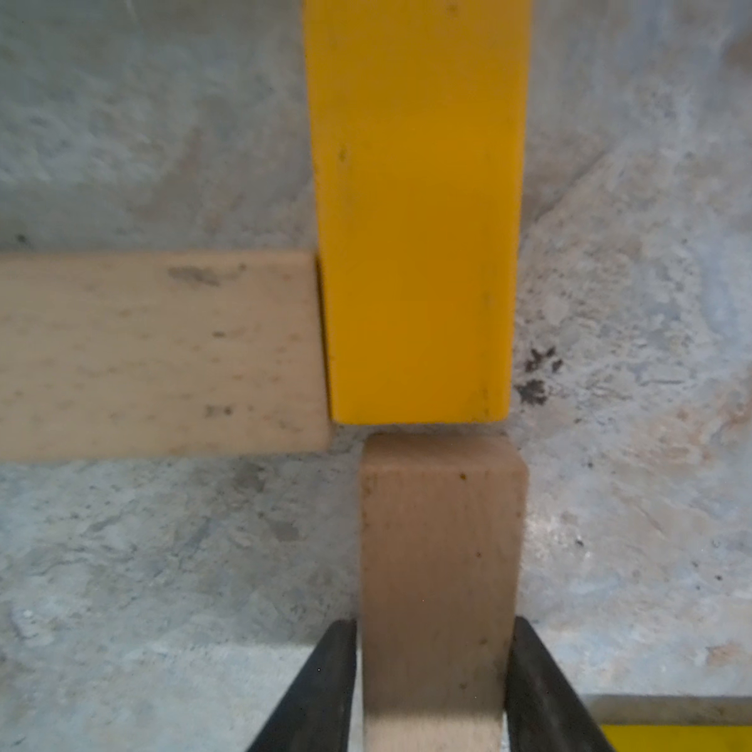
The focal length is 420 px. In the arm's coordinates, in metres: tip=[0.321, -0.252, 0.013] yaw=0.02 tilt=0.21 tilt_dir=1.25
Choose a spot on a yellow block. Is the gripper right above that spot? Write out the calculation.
Yellow block: pixel (416, 69)
Where the gripper would land: (430, 631)
Offset right in the picture ≈ -0.003 m
Offset up in the picture ≈ 0.098 m
Picture right, in the arm's axes = (cos(yaw), sin(yaw)) = (cos(0.02), sin(0.02)) = (1.000, 0.020)
Picture up, in the arm's axes = (-sin(yaw), cos(yaw)) = (-0.020, 1.000)
Move = offset right × picture right + offset up × picture up = -0.003 × (1.000, 0.020) + 0.098 × (-0.020, 1.000) = (-0.005, 0.098) m
New position = tip + move = (0.321, -0.252) + (-0.005, 0.098) = (0.316, -0.154) m
Distance to move = √((-0.005)² + 0.098²) = 0.098 m
Lined up (within 0.02 m)? 0.098 ≥ 0.02, so no
